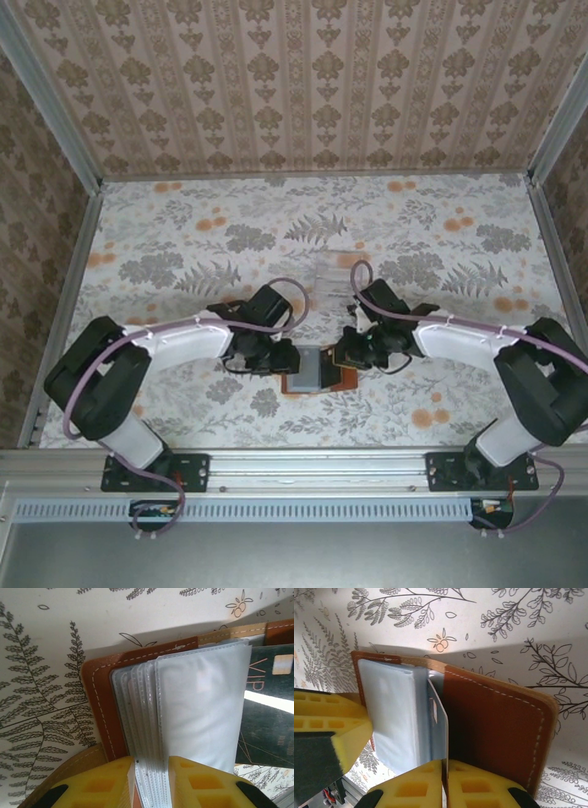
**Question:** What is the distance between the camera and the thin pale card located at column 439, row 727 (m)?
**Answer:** 0.101m.

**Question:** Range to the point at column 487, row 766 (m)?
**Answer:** 0.093m.

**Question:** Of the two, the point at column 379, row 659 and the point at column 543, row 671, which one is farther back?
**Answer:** The point at column 379, row 659.

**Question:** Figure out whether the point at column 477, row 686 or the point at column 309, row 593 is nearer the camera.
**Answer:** The point at column 477, row 686.

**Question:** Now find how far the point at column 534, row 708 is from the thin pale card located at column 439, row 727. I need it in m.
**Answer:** 0.049m.

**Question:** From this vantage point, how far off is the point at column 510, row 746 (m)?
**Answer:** 0.084m.

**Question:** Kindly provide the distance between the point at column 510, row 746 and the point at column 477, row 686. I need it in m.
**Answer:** 0.032m.

